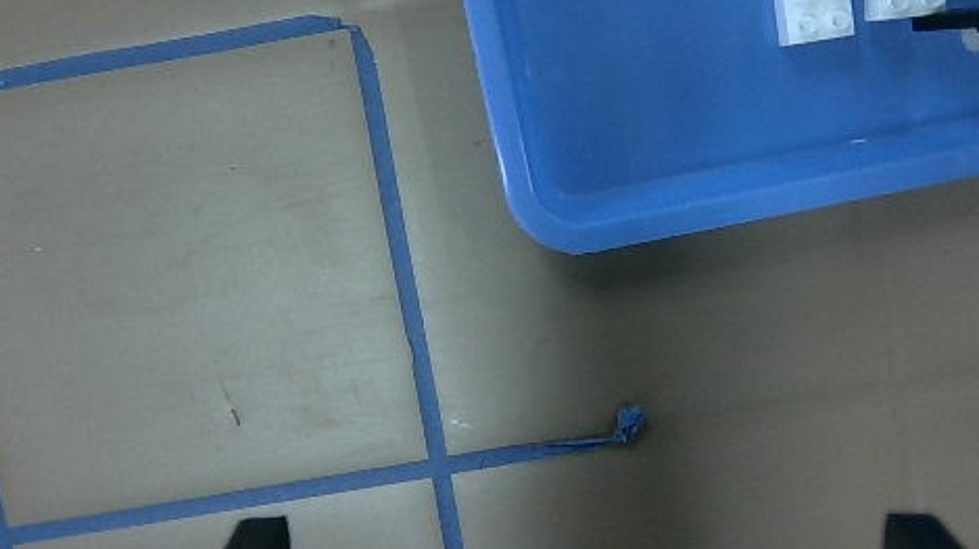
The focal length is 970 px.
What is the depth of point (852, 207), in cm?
49.8
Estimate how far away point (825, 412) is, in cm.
50.9
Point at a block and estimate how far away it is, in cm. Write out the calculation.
Position in the image: (810, 3)
Edge pixels: (774, 14), (850, 1)
Span in the image = √((850 − 774)² + (14 − 1)²) = 77 px
Actual span ≈ 3.7 cm
Distance from the camera = focal length × actual span ÷ span in the image = 970 × 3.7 ÷ 77 = 46.6 cm
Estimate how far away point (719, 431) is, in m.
0.511
